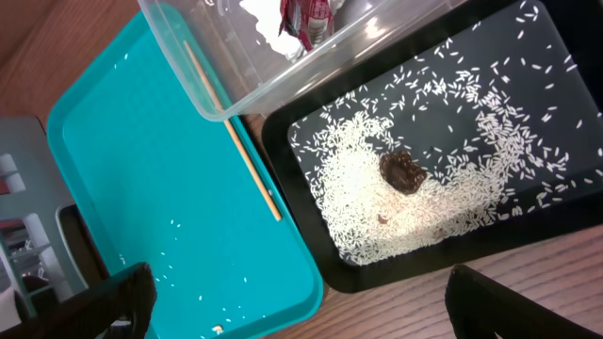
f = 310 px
With the surface at column 71, row 324 set to zero depth, the surface at column 504, row 58 sits at 191 millimetres.
With the surface at column 401, row 121 set to zero depth, the surface at column 14, row 109 sits at 217 millimetres.
With the surface at column 509, row 236 set to zero depth, the surface at column 334, row 188 sits at 66 millimetres.
The estimated depth of the surface at column 527, row 220 from the camera is 256 millimetres.
A string stretched from the surface at column 509, row 236 to the surface at column 401, row 121 would measure 133 millimetres.
